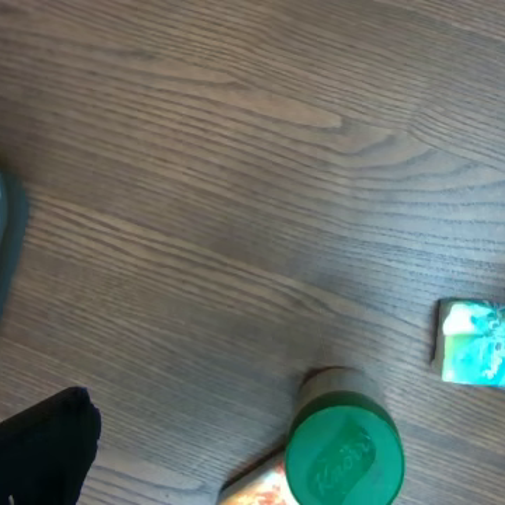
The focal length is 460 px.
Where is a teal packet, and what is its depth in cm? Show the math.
Pixel: (495, 338)
Endpoints: (490, 385), (500, 304)
Size in pixels = √((500 - 490)² + (385 - 304)²) = 82 px
Real size ≈ 5.3 cm
Distance from the camera = focal length × real size / size in pixels = 460 × 5.3 / 82 = 29.7 cm
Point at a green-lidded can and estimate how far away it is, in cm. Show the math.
Pixel: (342, 448)
Endpoints: (289, 436), (397, 436)
Size in pixels = 397 - 289 = 108 px
Real size ≈ 5.7 cm
Distance from the camera = focal length × real size / size in pixels = 460 × 5.7 / 108 = 24.3 cm
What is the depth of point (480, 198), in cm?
32.3
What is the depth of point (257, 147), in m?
0.328
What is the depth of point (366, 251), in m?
0.325
